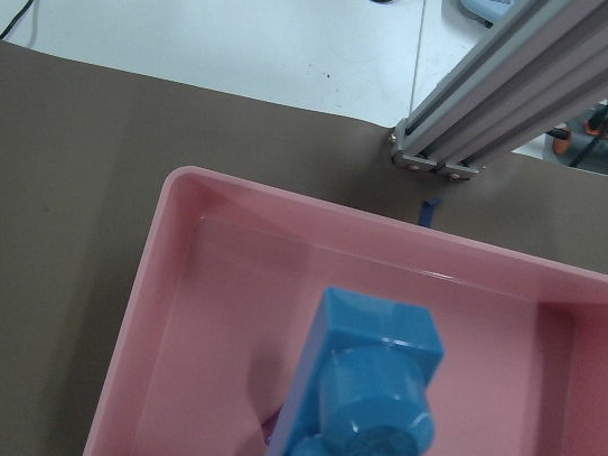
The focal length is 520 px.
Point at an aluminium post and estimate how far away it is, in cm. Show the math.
Position in the image: (522, 73)
Edge pixels: (496, 24), (585, 109)
Size in the image = √((585 - 496)² + (109 - 24)²) = 123 px
True size ≈ 6.7 cm
Depth = focal length × true size / size in the image = 520 × 6.7 / 123 = 28.3 cm
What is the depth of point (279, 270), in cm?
38.8
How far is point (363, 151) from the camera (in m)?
0.413
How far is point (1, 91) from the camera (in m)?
0.389
